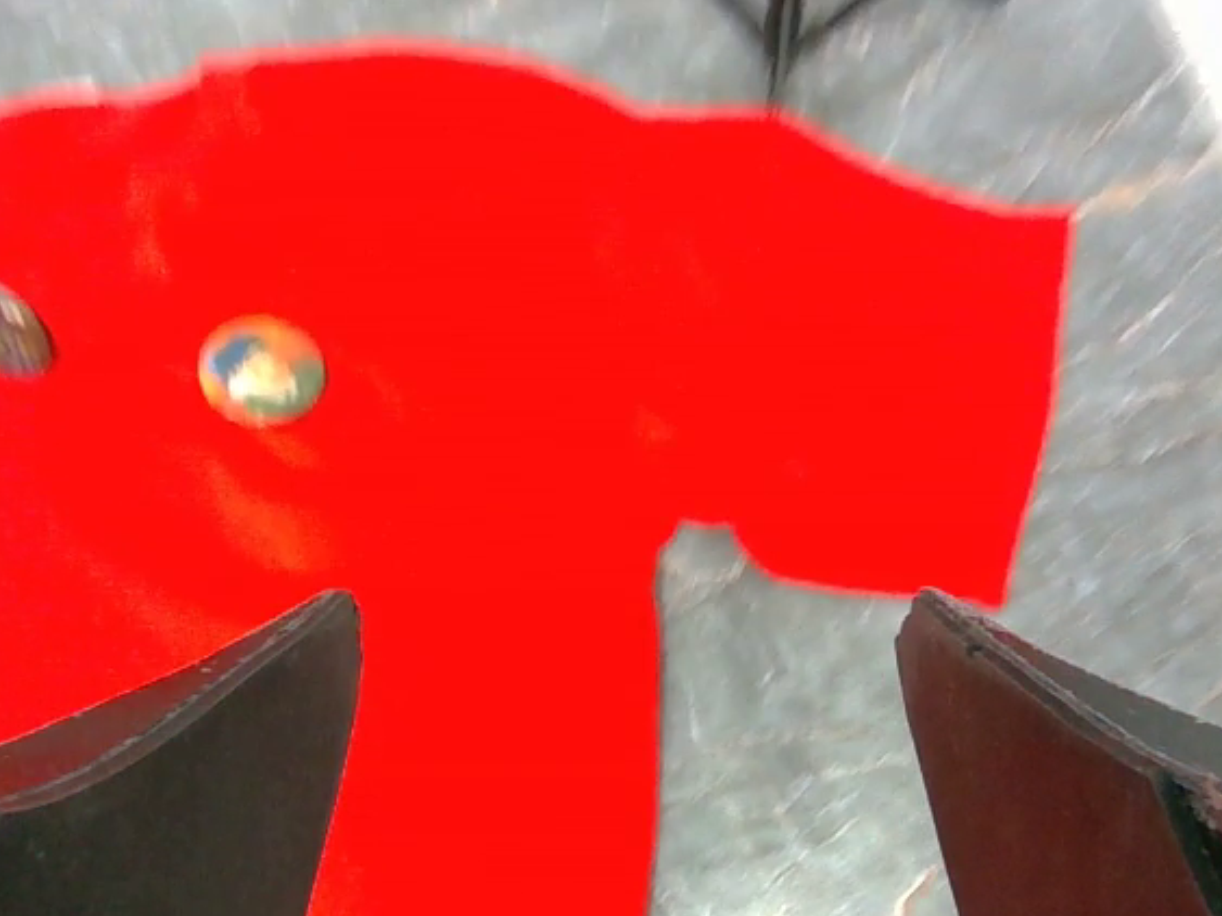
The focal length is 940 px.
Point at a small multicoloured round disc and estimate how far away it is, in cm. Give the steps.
Position in the image: (261, 359)
Edges: (198, 371), (324, 371)
Size in the image = 324 - 198 = 126 px
Actual size ≈ 4.4 cm
Depth = focal length * actual size / size in the image = 940 * 4.4 / 126 = 32.8 cm
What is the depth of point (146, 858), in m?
0.084
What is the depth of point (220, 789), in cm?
9.8
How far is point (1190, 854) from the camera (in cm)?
7.1
